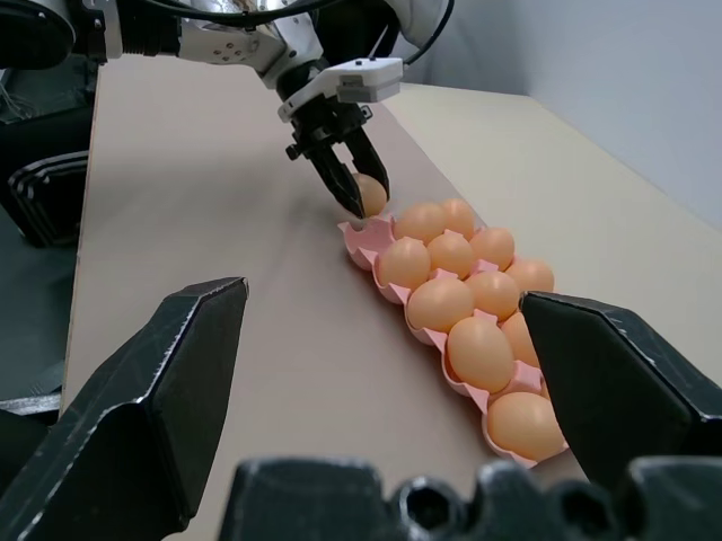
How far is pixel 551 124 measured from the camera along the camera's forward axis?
0.83 m

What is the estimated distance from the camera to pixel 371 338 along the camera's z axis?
0.33 m

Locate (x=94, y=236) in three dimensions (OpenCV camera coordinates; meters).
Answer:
(-0.204, -0.023, 0.343)

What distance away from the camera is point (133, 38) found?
32.8 cm

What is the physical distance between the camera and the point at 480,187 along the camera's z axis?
55.6 centimetres

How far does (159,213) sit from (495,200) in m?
0.37

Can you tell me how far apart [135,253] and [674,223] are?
2.154 ft

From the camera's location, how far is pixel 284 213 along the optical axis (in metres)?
0.42

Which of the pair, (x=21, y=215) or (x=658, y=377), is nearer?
(x=658, y=377)

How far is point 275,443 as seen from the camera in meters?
0.25

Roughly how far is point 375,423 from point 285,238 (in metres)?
0.18

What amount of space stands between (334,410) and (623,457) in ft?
0.72

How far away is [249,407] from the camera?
26.1 centimetres

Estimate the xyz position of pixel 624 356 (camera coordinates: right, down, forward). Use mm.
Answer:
(41, 14, 69)

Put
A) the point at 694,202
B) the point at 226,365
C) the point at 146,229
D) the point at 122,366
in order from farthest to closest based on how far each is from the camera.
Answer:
the point at 694,202, the point at 146,229, the point at 226,365, the point at 122,366

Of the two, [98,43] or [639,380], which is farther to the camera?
[98,43]

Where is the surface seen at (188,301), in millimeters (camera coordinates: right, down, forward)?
(-29, 6, 76)

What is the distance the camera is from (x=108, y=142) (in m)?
0.45

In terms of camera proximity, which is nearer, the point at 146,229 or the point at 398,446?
the point at 398,446

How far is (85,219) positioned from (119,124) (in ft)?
0.58

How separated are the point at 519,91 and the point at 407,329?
2.676 ft

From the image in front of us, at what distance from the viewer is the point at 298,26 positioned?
370mm

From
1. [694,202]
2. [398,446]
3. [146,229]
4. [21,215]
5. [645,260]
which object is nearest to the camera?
[398,446]
